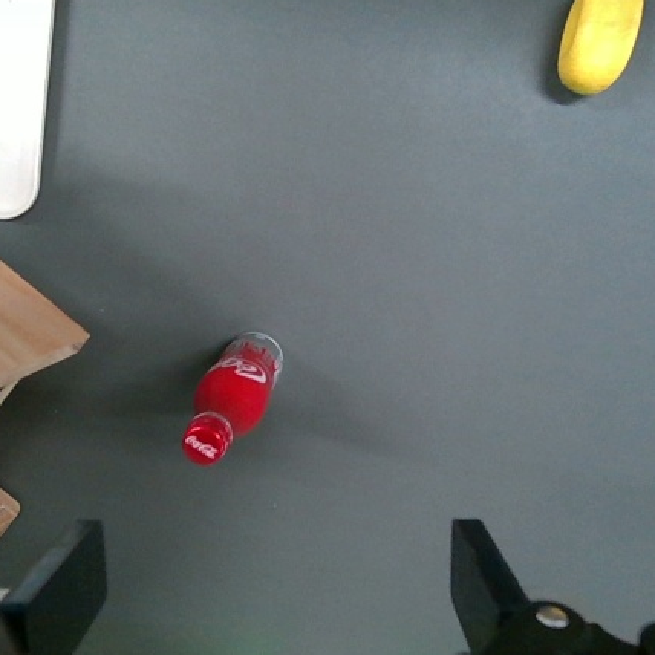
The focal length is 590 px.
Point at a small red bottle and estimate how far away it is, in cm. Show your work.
Location: (231, 398)
Opposite edges: (204, 378), (259, 420)
Span in the image = sqrt((259 - 204)^2 + (420 - 378)^2) = 69 px
Real span: about 5.0 cm
Depth = focal length * real span / span in the image = 590 * 5.0 / 69 = 42.8 cm
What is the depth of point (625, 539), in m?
0.568
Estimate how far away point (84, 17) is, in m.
0.482
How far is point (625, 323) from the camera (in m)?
0.517
